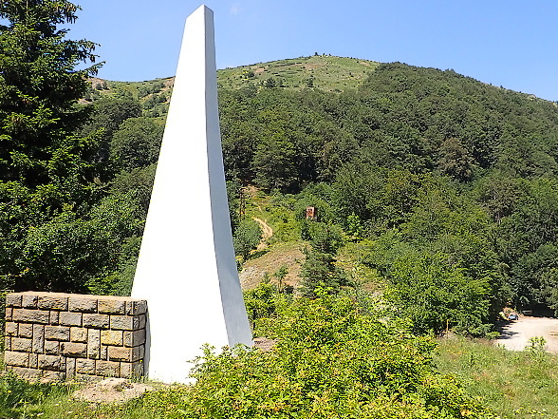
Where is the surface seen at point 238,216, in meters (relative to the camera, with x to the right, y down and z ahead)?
(-3.14, 0.53, 38.60)

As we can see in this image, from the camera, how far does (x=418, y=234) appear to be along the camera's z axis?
3107cm

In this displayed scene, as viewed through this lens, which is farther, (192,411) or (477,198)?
(477,198)

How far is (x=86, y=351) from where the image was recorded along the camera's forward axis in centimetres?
638

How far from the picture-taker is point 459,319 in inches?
648

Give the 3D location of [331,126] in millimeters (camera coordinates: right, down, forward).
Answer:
(6231, -9690, 57095)

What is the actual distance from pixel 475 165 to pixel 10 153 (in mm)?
59779

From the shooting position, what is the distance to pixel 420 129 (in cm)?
6627

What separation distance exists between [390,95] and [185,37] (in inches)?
2823

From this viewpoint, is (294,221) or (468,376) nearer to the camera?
(468,376)

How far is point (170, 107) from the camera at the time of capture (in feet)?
24.1

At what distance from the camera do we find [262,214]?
4042 centimetres

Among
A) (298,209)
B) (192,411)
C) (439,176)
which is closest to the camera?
(192,411)

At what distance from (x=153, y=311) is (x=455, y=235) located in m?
25.7

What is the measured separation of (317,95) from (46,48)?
62890 mm

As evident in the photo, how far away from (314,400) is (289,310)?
74.5 inches

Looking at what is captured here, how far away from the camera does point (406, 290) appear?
54.6ft

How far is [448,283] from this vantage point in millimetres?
18093

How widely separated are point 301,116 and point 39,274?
161 ft

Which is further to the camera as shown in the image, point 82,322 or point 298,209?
point 298,209

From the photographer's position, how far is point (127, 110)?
197ft

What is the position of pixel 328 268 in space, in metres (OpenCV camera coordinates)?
(1.89, 2.22, 18.28)

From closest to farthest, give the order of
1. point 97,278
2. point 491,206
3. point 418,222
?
point 97,278 < point 418,222 < point 491,206
